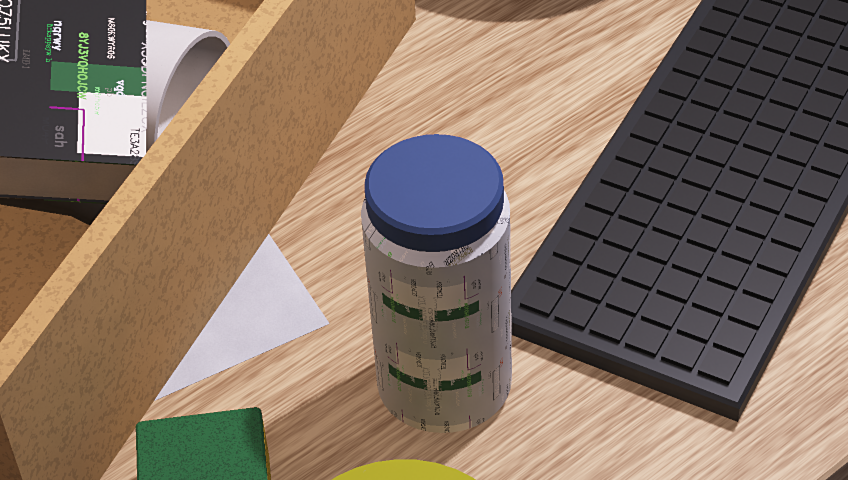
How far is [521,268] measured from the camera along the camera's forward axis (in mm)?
986

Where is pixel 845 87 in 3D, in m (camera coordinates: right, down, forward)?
(0.229, -0.083, 1.041)

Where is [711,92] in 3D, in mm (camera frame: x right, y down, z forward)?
(157, -80, 1043)

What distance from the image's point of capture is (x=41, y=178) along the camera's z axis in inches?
36.01

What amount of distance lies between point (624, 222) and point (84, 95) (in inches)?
11.01

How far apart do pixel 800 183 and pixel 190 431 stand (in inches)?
13.68

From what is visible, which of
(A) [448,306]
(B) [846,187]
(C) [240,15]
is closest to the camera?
(A) [448,306]

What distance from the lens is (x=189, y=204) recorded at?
910 millimetres

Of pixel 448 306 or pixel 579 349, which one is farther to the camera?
pixel 579 349

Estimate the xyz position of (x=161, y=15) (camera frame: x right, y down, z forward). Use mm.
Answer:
(-154, -132, 1125)

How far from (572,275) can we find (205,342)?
18.7 centimetres

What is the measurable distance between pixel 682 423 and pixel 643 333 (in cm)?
4.8

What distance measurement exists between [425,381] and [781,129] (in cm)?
26.7

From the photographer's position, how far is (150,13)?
1.127 meters

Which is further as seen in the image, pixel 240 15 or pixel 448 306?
pixel 240 15

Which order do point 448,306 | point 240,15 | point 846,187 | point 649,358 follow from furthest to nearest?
point 240,15 → point 846,187 → point 649,358 → point 448,306

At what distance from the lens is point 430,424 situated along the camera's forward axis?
906 mm

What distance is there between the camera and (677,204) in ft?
3.242

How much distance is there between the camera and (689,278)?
954mm

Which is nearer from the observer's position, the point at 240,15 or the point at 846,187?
the point at 846,187

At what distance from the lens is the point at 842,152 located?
39.87 inches

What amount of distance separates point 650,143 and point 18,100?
0.333 meters

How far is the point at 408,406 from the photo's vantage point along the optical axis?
0.902 m
